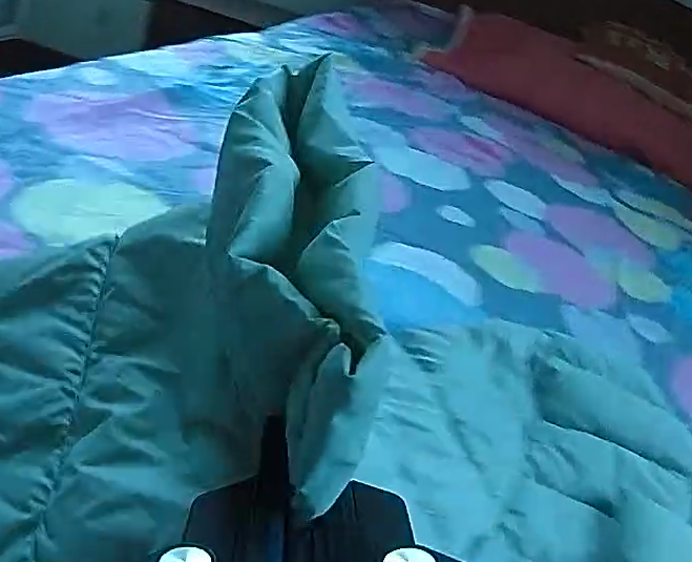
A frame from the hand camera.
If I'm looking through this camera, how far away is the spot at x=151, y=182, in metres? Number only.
0.445
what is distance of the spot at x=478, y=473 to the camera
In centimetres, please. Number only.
28.0
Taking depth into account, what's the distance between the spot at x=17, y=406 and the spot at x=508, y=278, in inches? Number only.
16.7
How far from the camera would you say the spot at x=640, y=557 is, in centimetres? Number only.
27.3
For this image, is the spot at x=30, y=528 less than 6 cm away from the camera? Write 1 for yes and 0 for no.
0
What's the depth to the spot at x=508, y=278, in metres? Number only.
0.521
